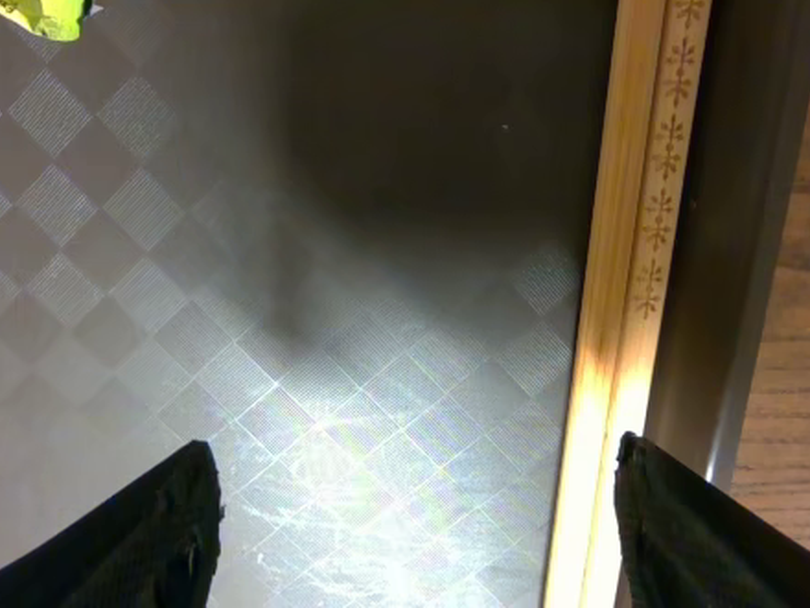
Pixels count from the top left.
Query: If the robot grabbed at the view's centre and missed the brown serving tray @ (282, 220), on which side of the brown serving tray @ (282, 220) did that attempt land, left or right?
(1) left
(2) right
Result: 2
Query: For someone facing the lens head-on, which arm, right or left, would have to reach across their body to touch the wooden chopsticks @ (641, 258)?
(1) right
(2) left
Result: 1
